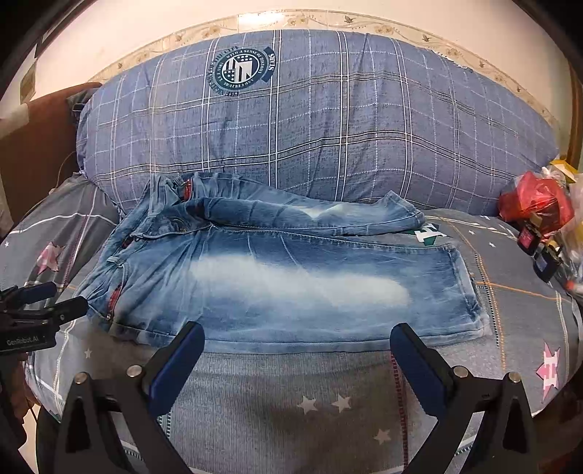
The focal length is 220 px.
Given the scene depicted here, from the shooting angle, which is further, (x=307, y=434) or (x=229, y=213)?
(x=229, y=213)

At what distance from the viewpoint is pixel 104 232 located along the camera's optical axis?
15.87 inches

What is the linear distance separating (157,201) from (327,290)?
40.6 cm

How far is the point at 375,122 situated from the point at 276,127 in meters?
0.212

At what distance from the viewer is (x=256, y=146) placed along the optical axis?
422mm

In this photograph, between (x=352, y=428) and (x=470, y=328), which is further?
(x=470, y=328)

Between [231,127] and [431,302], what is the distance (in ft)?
1.576

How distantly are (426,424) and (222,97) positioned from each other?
0.625m

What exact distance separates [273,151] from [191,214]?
215 mm

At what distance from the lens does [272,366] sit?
0.191 m

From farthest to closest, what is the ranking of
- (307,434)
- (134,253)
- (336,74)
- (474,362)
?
(336,74), (134,253), (474,362), (307,434)

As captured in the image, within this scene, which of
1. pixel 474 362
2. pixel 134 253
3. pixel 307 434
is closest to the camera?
pixel 307 434

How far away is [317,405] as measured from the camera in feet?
0.530

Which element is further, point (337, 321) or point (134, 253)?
point (134, 253)

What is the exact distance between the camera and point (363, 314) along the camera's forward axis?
0.734 feet

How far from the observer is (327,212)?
0.387 meters

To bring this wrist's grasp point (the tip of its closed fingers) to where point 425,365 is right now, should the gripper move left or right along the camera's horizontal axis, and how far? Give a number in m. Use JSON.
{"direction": "right", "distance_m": 0.049}

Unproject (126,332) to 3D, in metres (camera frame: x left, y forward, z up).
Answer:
(0.204, 0.202, -0.092)

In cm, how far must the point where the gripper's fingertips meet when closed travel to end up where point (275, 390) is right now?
9.5

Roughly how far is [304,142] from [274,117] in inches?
3.29

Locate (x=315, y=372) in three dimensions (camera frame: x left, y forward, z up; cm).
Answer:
(-1.8, 18.6, -10.6)

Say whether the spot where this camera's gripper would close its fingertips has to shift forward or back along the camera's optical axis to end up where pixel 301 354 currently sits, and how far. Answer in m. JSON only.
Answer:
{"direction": "forward", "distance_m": 0.070}

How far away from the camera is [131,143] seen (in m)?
0.400

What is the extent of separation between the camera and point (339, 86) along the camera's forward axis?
1.218ft

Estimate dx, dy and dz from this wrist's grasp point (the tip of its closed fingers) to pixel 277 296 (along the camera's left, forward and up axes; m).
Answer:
(0.021, 0.117, -0.009)

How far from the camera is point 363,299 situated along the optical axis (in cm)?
24.0

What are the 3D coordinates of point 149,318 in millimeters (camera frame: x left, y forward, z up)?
(172, 217, -74)
